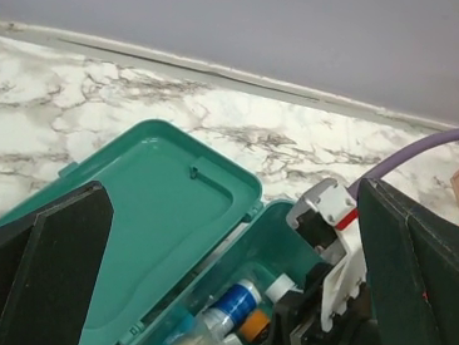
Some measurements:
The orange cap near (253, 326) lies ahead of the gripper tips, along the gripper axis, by 7 centimeters.
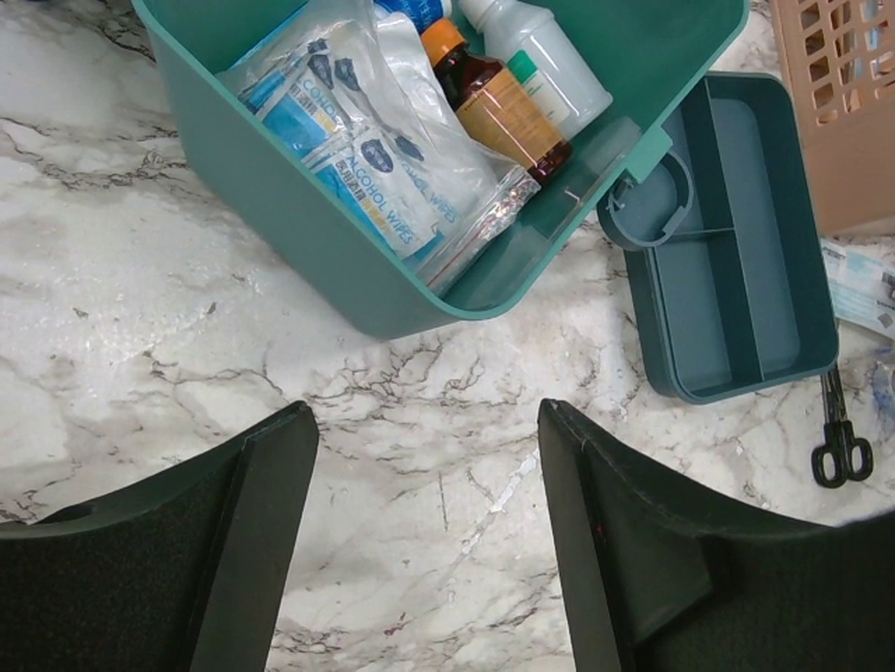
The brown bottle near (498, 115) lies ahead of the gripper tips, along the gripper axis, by 19 centimeters.
